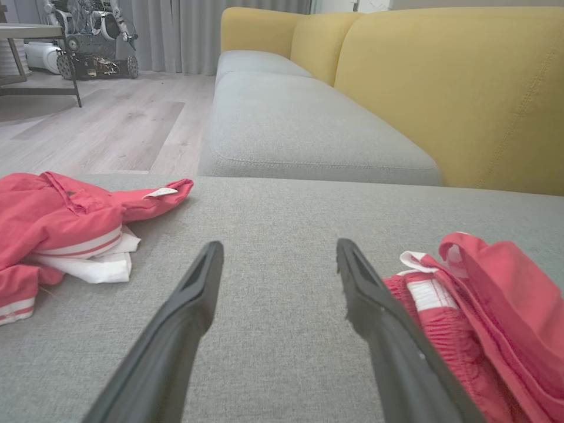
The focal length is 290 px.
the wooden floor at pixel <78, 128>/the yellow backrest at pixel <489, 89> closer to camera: The yellow backrest
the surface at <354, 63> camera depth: 1.30 m
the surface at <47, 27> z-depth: 1.57 m
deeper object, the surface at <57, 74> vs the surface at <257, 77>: The surface at <57, 74>
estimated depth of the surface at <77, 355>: 0.18 m
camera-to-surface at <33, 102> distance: 1.88 m
